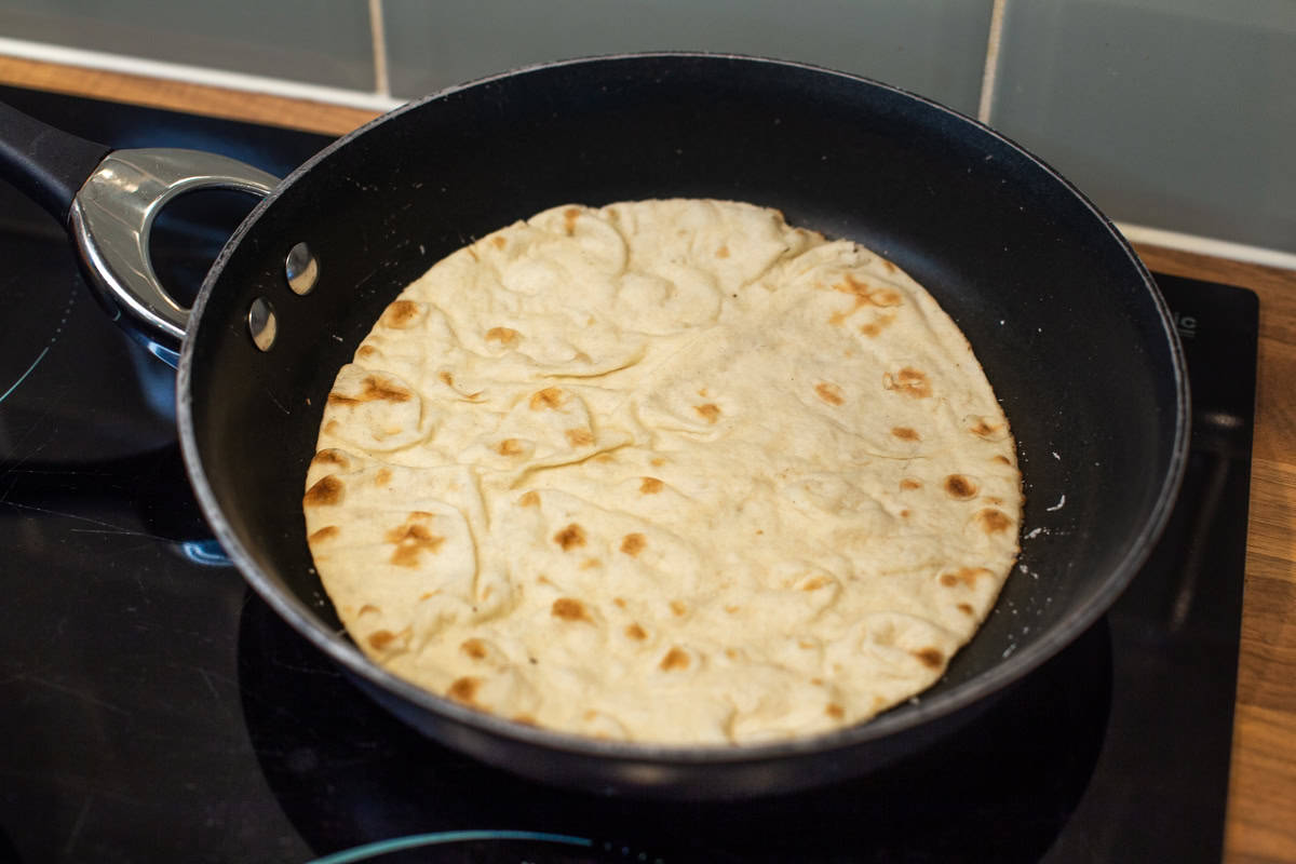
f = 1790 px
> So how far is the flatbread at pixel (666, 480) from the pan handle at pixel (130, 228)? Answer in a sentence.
The 3D distance between the flatbread at pixel (666, 480) and the pan handle at pixel (130, 228) comes to 175 mm.
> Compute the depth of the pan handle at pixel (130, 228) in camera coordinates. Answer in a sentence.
From where the picture was taken, the pan handle at pixel (130, 228) is about 527 mm away.
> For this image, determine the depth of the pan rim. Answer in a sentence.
The range from the camera to the pan rim is 418 mm.
